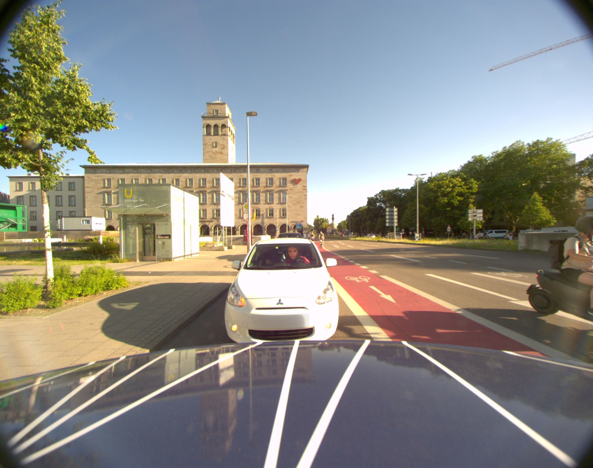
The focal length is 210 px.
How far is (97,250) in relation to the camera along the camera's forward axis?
13.7 metres

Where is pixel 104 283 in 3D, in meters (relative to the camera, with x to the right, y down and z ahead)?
(-5.37, 1.31, 5.80)

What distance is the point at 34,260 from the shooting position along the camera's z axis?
12.0m

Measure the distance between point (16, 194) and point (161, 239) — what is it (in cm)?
8580

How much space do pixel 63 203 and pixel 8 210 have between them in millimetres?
13244

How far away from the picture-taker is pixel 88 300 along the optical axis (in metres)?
4.92

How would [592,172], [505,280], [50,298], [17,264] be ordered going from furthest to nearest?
[592,172], [17,264], [505,280], [50,298]

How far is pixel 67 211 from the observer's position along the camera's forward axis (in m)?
58.3

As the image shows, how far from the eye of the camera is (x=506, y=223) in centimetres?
6950

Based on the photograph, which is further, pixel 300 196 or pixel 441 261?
pixel 300 196

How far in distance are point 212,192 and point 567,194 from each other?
284 ft

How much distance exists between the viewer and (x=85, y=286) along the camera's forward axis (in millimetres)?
4922

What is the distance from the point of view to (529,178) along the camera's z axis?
5816 cm

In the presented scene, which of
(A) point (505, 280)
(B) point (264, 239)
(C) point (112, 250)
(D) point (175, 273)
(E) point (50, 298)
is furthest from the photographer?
(B) point (264, 239)

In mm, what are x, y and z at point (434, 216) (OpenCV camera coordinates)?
(35726, -5080, 54392)

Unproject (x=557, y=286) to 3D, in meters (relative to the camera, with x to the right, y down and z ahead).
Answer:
(4.10, 0.79, 3.29)

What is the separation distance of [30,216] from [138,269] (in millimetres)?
83377

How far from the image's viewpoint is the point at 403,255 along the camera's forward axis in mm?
13872

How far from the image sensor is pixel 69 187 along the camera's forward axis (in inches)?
2294

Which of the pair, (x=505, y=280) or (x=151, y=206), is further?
(x=151, y=206)

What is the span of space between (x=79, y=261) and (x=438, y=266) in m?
19.0

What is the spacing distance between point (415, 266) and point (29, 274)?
630 inches

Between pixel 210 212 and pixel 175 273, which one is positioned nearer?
pixel 175 273
